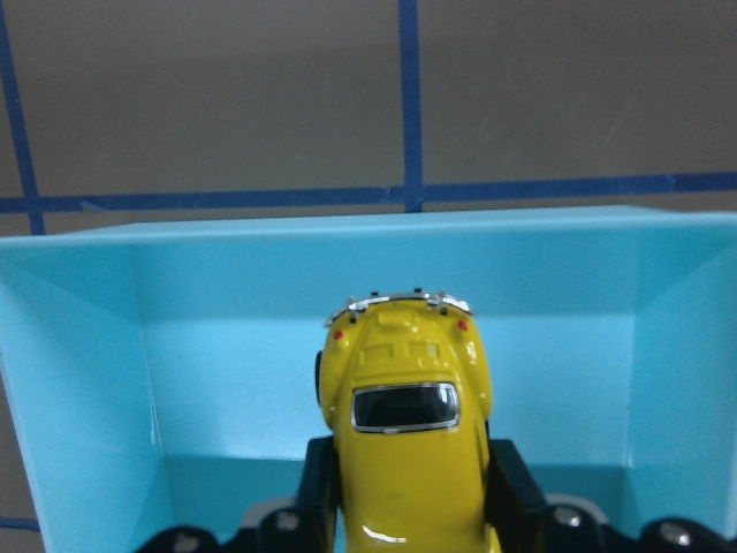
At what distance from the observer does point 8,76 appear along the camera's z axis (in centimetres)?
32.0

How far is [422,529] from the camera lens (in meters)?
0.130

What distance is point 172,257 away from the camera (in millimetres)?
325

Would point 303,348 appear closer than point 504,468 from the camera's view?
No

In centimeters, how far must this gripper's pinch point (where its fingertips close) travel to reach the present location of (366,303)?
5.4

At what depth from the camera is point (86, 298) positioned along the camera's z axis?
0.969 feet

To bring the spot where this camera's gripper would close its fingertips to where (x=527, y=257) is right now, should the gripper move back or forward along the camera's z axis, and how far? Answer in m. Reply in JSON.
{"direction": "forward", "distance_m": 0.136}

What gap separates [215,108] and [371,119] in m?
0.091

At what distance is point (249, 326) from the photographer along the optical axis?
0.327 metres

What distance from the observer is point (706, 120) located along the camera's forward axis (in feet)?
0.894

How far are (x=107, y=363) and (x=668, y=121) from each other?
1.109 ft

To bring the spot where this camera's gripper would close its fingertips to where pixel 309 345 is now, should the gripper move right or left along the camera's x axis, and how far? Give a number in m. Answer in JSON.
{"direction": "left", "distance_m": 0.051}

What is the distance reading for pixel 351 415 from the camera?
0.134 meters

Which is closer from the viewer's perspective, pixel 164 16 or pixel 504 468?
pixel 504 468

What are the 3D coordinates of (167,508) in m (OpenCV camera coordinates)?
(-0.145, 0.165, 0.370)

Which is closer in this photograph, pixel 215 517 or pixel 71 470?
pixel 71 470

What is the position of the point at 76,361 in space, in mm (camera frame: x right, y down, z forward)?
(-162, 48, 289)

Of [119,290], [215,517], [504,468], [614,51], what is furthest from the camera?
[215,517]

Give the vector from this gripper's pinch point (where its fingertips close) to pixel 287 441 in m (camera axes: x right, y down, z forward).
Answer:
(-0.068, 0.049, 0.185)

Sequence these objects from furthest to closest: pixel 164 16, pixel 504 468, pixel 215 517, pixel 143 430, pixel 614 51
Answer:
pixel 215 517
pixel 143 430
pixel 164 16
pixel 614 51
pixel 504 468

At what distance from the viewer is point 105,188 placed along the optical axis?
326 mm

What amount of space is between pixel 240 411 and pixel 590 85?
11.09 inches

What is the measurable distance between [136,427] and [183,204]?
0.146 metres

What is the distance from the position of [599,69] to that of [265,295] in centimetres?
22.2

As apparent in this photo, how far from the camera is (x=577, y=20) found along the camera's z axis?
271 millimetres

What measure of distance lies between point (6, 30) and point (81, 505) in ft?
0.919

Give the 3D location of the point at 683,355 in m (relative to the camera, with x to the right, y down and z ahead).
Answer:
(0.154, 0.041, 0.265)
